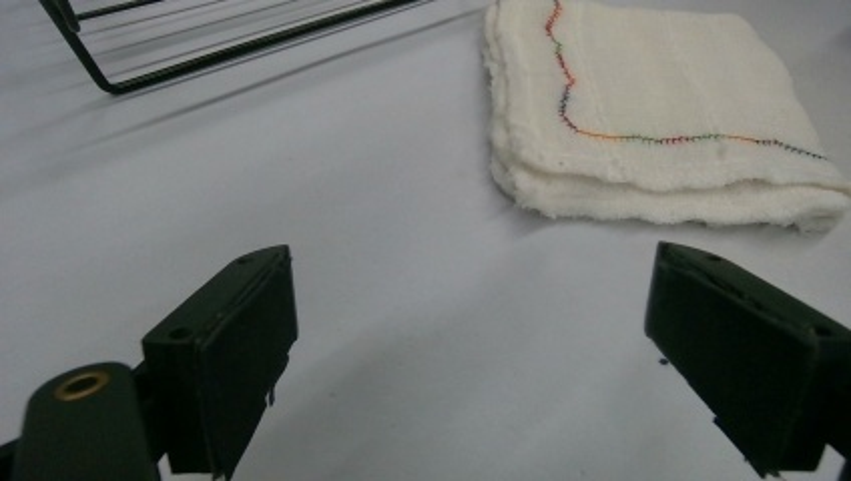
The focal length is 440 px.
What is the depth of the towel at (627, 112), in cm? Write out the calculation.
Actual size ~ 13.9 cm
Edges: (493, 105), (810, 122)
Size in the image = sqrt((810 - 493)**2 + (122 - 105)**2) = 317 px
Depth = focal length * actual size / size in the image = 440 * 13.9 / 317 = 19.3 cm
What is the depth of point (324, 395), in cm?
12.5
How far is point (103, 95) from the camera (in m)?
0.185
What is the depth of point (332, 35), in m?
0.224
